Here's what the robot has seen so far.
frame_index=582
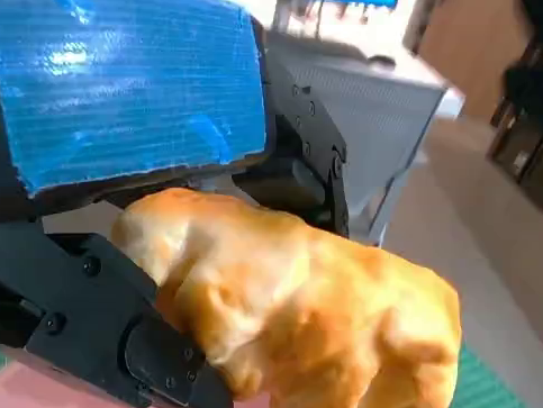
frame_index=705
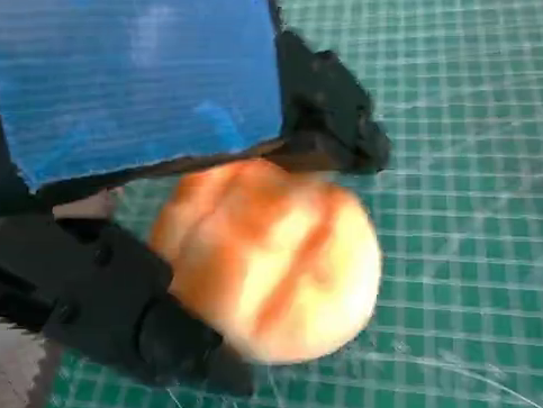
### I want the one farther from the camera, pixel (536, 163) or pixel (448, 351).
pixel (536, 163)

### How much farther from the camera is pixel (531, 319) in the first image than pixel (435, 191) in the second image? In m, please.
1.45

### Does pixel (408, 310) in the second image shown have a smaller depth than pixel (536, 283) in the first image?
yes

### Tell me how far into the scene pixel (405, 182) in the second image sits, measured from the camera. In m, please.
0.18

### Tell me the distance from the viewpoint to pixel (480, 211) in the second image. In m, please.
0.17

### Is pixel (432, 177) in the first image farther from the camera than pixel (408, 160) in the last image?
yes

